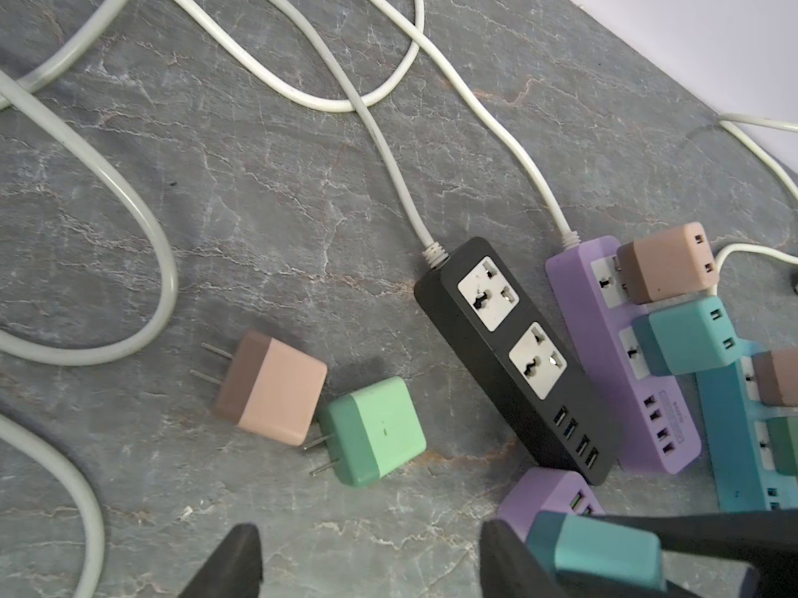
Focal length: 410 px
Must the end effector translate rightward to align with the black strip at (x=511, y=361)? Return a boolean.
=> true
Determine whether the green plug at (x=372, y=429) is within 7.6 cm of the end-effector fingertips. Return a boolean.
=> false
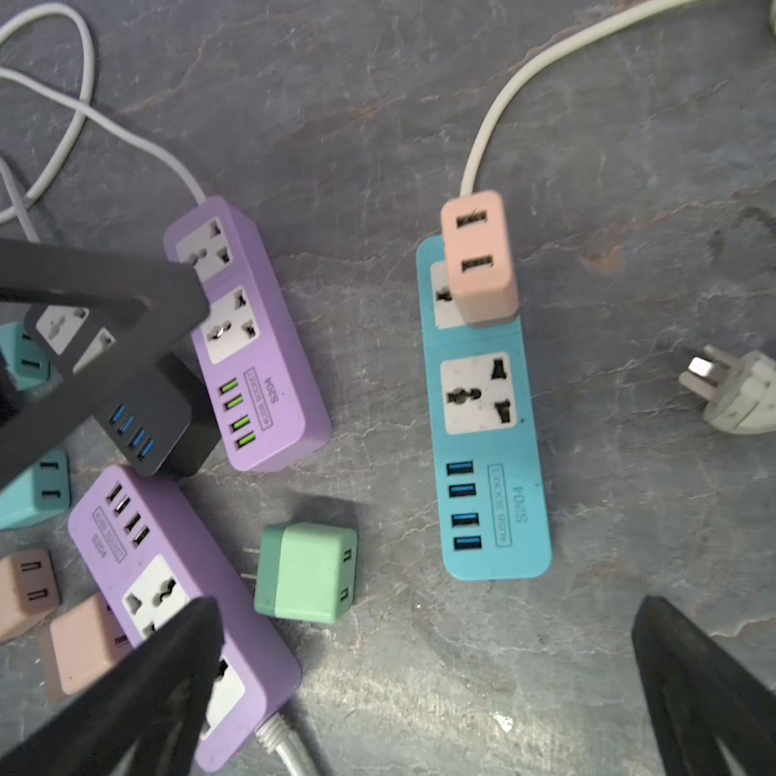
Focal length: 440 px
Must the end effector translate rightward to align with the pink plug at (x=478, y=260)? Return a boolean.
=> true
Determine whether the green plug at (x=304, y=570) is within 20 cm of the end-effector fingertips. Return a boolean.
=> true
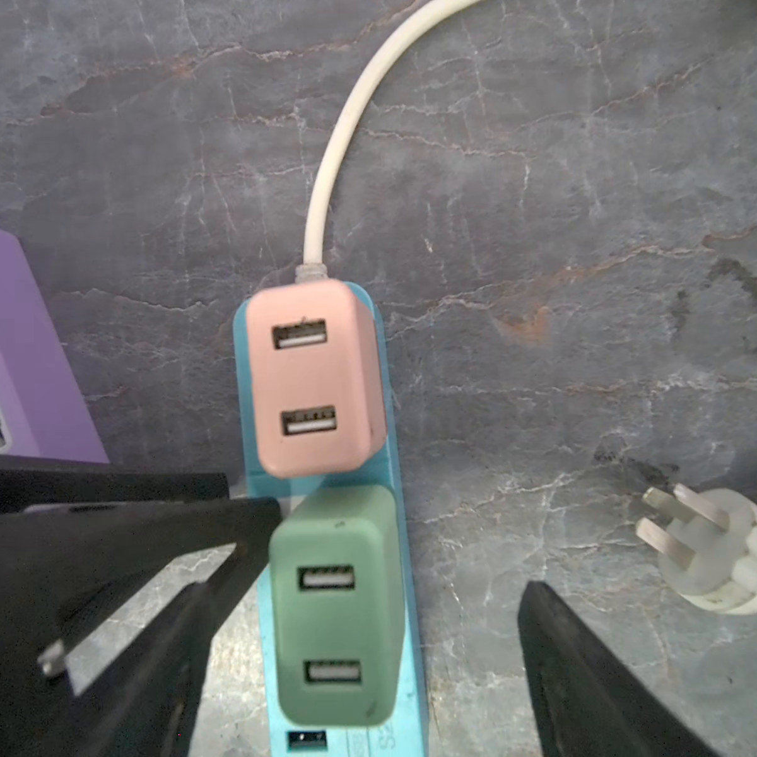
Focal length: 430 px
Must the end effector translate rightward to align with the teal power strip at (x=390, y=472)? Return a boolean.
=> true
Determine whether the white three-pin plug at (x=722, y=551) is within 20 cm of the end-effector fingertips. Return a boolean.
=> true
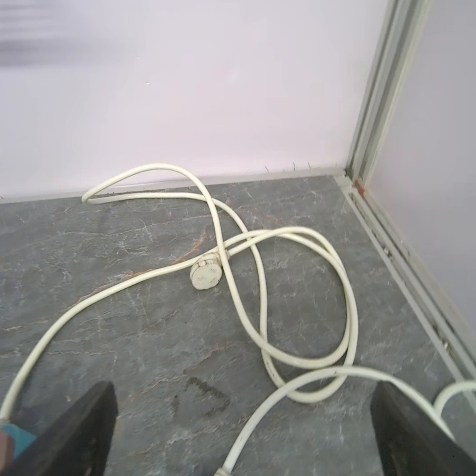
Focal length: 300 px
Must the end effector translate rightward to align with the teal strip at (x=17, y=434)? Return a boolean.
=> false
